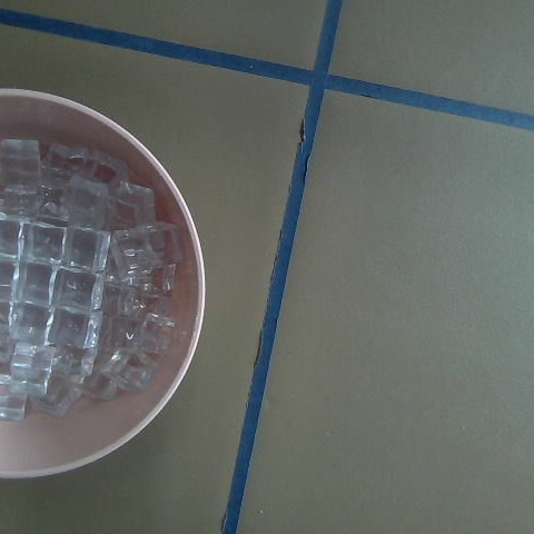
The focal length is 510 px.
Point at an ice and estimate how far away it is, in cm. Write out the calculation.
Pixel: (3, 397)
Edge pixels: (0, 418), (8, 375)
Size in pixels = √((8 - 0)² + (418 - 375)²) = 44 px
True size ≈ 2.5 cm
Distance = focal length · true size / size in pixels = 510 · 2.5 / 44 = 29.0 cm
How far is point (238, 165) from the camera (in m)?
0.36
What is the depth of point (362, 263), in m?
0.36
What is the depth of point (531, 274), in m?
0.37
